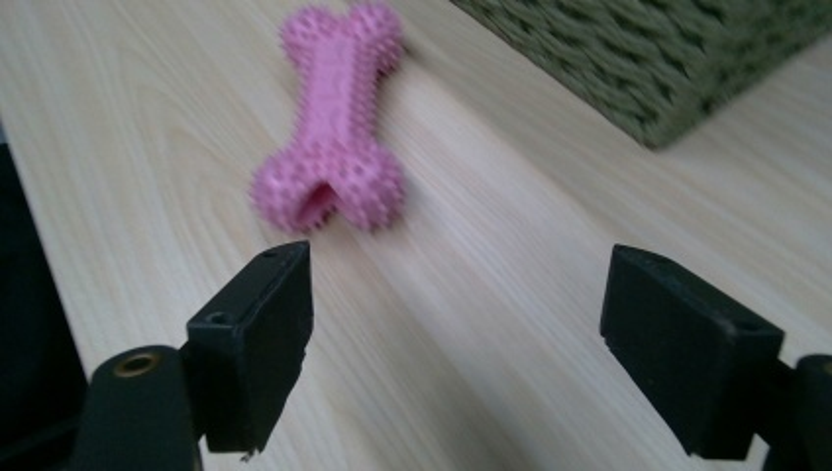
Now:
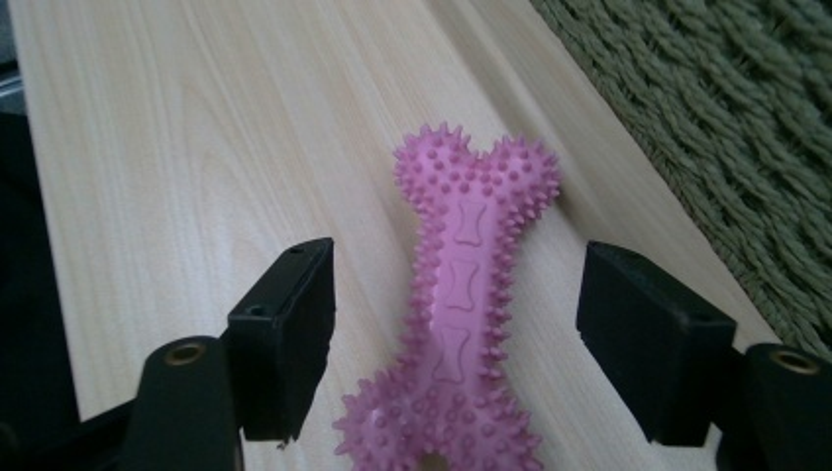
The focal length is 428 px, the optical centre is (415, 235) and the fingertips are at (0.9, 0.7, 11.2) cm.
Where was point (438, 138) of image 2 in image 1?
[305, 10]
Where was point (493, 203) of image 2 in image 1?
[353, 40]
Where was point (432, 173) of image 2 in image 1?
[304, 31]
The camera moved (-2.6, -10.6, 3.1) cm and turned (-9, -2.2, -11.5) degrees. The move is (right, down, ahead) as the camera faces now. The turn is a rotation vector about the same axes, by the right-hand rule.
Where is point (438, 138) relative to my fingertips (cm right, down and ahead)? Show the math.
Match in image 1: (305, 10)
Lens distortion: small
With the camera's turn undone = (305, 10) rotated by (9, 2.2, 11.5) degrees = (370, -100)
Disparity in y = -100 - 138 = -238 px
Pixels from centre = -100 - 235 = -335 px
Depth = (focal length × move down - pixels from centre × move ahead) / disparity = (428 × (-10.6) - (-335) × 3.1) / (-238) = (-4536.8 - (-1038.5)) / (-238) = -3498.3 / (-238) = 14.7 cm
Right of the camera = (x - centre x) × depth / focal length = (438 - 415) × 14.7 / 428 = 0.8 cm
Down from the camera = (y - centre y) × depth / focal length = (138 - 235) × 14.7 / 428 = -3.3 cm
Offset = (right, down, depth) - fingertips = (0.8, -3.3, 14.7) - (0.9, 0.7, 11.2) = (-0.1, -4.0, 3.5) cm
If I closed now, would that point be between the fingertips? no
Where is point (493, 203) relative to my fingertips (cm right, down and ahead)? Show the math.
Match in image 1: (353, 40)
Lens distortion: small
With the camera's turn undone = (353, 40) rotated by (9, 2.2, 11.5) degrees = (415, -55)
Disparity in y = -55 - 203 = -258 px
Pixels from centre = -55 - 235 = -290 px
Depth = (focal length × move down - pixels from centre × move ahead) / disparity = (428 × (-10.6) - (-290) × 3.1) / (-258) = (-4536.8 - (-899)) / (-258) = -3637.8 / (-258) = 14.1 cm
Right of the camera = (x - centre x) × depth / focal length = (493 - 415) × 14.1 / 428 = 2.6 cm
Down from the camera = (y - centre y) × depth / focal length = (203 - 235) × 14.1 / 428 = -1.1 cm
Offset = (right, down, depth) - fingertips = (2.6, -1.1, 14.1) - (0.9, 0.7, 11.2) = (1.7, -1.8, 2.9) cm
If I closed now, would that point be between the fingertips? no
